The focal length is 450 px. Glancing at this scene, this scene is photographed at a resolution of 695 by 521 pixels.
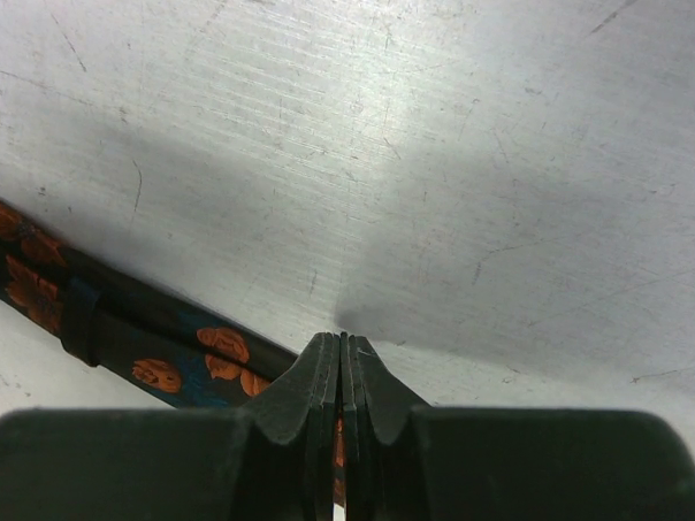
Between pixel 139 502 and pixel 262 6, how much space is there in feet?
0.370

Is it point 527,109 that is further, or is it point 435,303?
point 435,303

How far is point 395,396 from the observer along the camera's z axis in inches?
3.40

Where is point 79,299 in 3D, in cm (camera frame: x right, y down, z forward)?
(-10.4, 1.5, 17.4)

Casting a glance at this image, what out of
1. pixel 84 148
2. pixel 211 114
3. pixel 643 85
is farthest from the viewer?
pixel 84 148

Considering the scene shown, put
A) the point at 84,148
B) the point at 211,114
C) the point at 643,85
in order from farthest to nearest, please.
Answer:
the point at 84,148 > the point at 211,114 > the point at 643,85

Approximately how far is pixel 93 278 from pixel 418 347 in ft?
0.418

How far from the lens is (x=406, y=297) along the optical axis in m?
0.143

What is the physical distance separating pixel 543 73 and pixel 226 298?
0.125m

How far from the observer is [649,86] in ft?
0.311

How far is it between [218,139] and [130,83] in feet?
0.101

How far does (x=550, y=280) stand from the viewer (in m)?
0.125

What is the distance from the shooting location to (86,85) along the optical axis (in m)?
0.137

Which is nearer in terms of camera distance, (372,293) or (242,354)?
(372,293)

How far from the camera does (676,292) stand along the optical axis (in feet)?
0.380

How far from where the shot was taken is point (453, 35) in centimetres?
10.1

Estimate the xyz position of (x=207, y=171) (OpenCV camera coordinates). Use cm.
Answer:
(-4.4, -2.8, 14.0)

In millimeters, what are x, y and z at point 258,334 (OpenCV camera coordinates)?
(-34, 28, 173)

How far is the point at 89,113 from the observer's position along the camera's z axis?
142mm

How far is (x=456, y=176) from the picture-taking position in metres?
0.118

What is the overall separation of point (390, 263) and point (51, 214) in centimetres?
13.5

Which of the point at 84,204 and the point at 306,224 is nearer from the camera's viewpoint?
the point at 306,224

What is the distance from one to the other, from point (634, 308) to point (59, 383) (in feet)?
0.901
